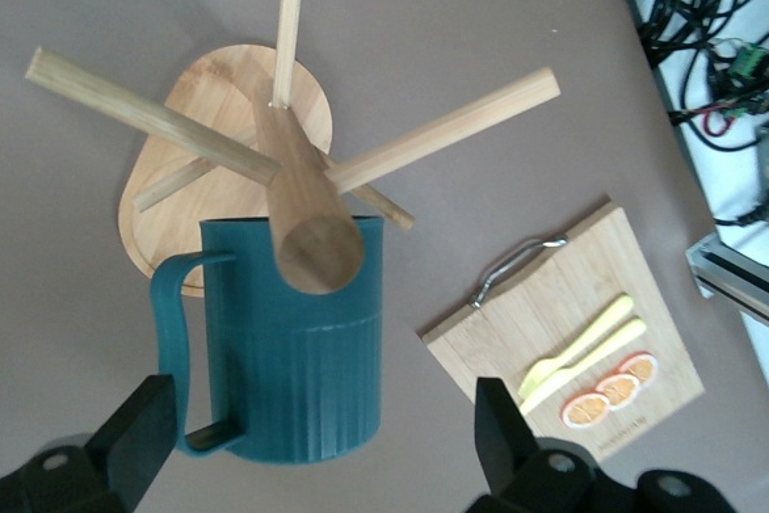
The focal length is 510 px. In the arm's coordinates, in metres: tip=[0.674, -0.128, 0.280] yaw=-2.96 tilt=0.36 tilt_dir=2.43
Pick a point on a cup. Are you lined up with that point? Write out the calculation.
Cup: pixel (293, 356)
Where the gripper would land: (309, 346)
Error right in the image ~ -0.007 m
Error up in the image ~ -0.003 m
Image right, in the arm's axes = (cos(yaw), sin(yaw)) = (cos(-2.96), sin(-2.96)) = (-0.984, -0.181)
Image up, in the arm's axes = (-sin(yaw), cos(yaw)) = (0.181, -0.984)
Move = error right * image right + error up * image up = -0.007 * (-0.984, -0.181) + (-0.003) * (0.181, -0.984) = (0.006, 0.004) m
New position = tip + move = (0.674, -0.128) + (0.006, 0.004) = (0.680, -0.124) m
Length of the move = sqrt(0.006**2 + 0.004**2) = 0.007 m
Lined up (within 0.02 m)? 0.007 < 0.02, so yes
